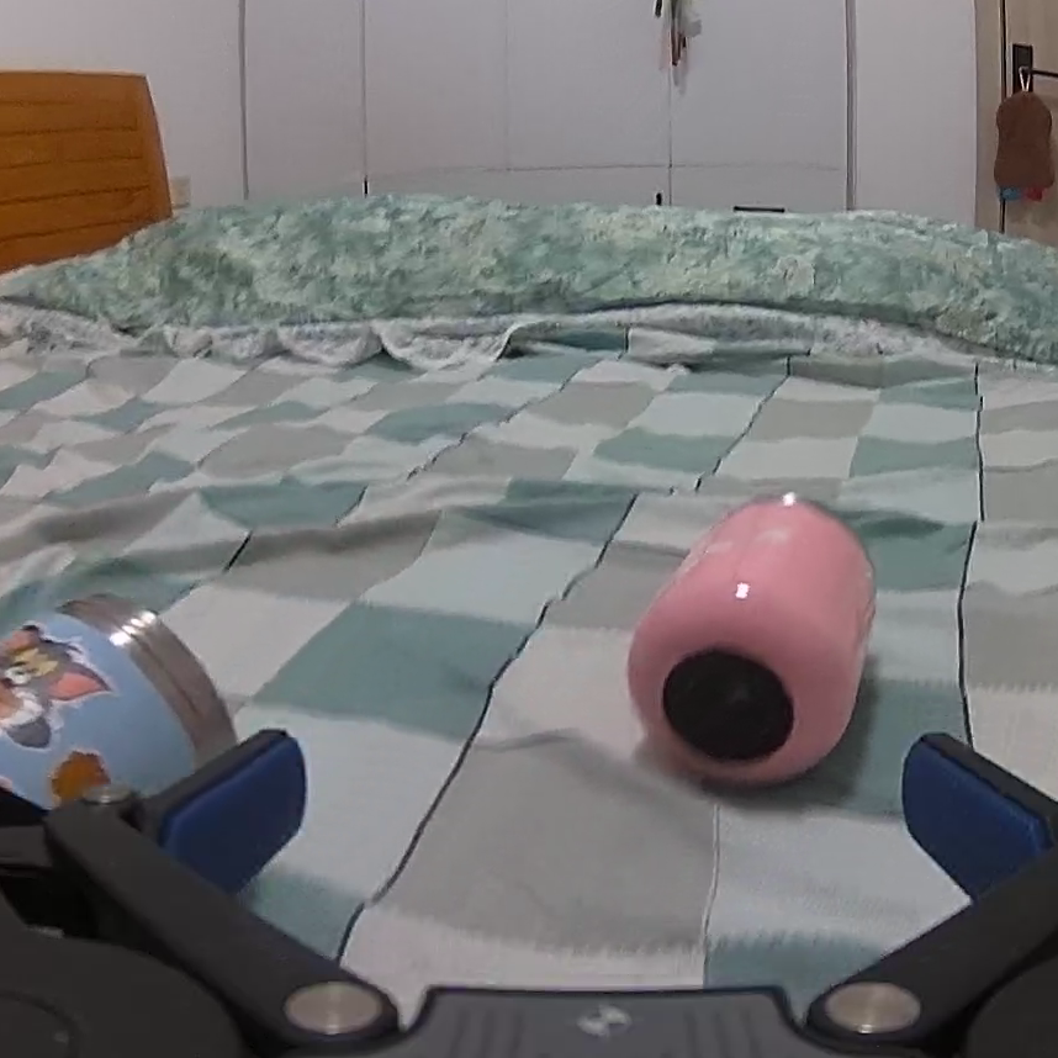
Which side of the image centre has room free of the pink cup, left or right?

left

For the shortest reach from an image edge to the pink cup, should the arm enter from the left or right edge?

right

